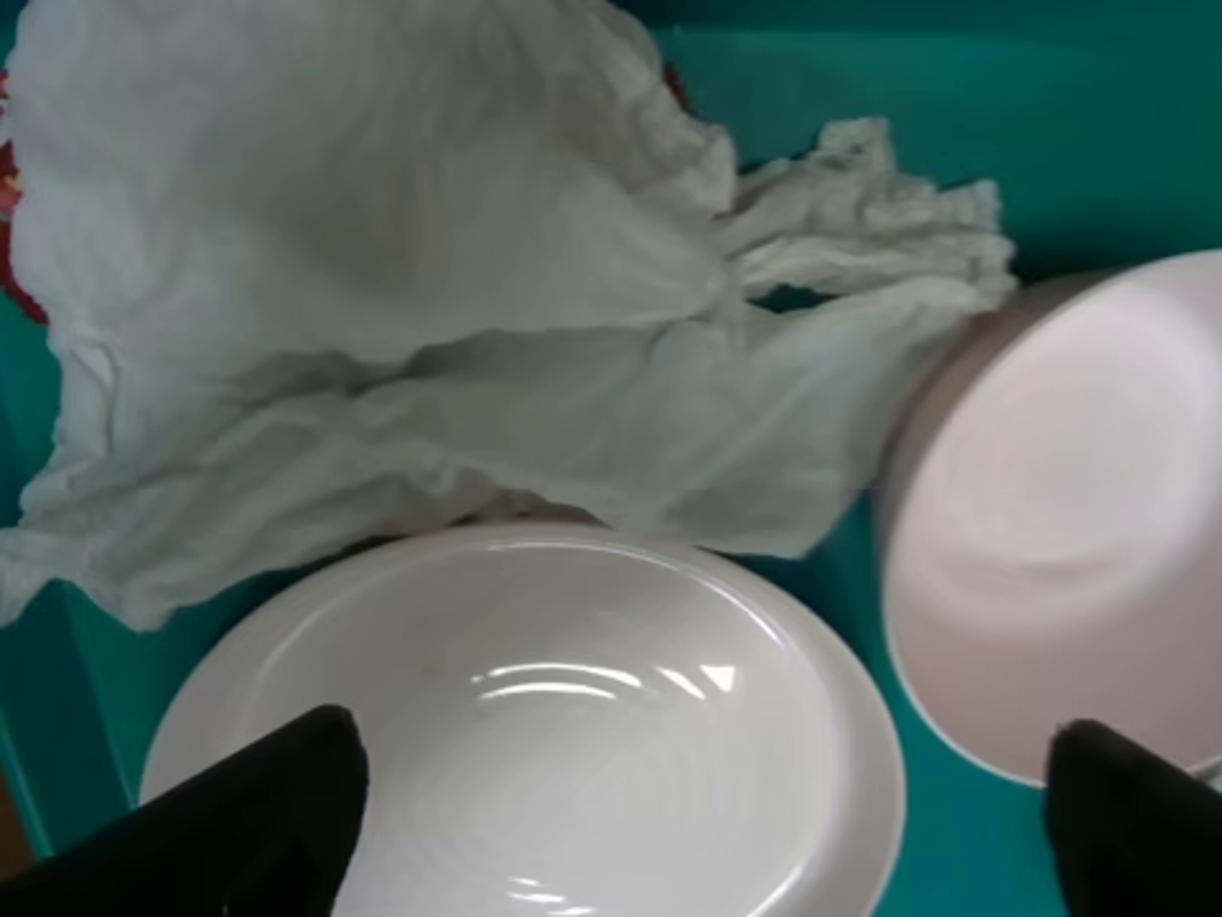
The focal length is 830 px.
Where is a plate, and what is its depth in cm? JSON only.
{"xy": [619, 714], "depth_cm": 21.4}
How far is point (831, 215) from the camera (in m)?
0.149
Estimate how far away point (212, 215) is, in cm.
13.1
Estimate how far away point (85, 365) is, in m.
0.154
